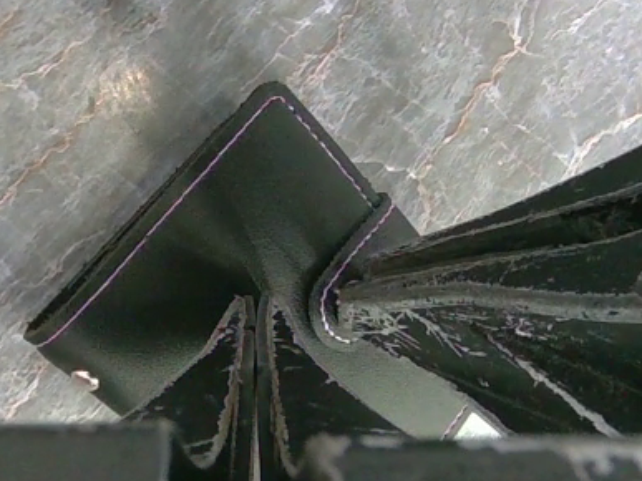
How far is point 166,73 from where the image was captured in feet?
0.486

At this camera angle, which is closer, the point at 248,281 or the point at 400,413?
the point at 248,281

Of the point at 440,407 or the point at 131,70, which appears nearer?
the point at 131,70

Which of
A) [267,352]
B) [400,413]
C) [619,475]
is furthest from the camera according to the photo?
[400,413]

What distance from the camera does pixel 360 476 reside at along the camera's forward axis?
0.033m

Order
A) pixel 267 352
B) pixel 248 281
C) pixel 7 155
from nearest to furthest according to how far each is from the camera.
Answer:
pixel 267 352
pixel 7 155
pixel 248 281

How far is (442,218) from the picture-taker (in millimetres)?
196

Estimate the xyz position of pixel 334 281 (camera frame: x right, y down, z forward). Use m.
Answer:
(0.003, 0.010, 0.164)

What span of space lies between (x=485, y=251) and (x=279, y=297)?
0.178 ft

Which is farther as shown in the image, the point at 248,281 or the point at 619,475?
the point at 248,281

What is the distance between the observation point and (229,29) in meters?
0.154

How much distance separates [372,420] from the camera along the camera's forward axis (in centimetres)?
8.3

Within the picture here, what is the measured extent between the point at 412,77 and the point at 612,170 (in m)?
0.079

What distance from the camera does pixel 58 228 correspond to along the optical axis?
0.467ft

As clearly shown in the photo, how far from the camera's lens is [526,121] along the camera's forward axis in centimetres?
20.6

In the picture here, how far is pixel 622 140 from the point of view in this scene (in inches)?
9.02

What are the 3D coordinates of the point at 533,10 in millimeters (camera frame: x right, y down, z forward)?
(64, -69, 200)

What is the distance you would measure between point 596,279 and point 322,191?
0.074 meters

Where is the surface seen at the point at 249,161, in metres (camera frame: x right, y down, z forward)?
(-0.017, -0.018, 0.148)

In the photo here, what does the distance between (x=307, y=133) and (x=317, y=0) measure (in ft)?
0.122

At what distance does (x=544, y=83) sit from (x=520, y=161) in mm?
25

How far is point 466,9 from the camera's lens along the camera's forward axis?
0.187 m

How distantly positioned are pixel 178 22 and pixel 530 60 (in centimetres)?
11.1
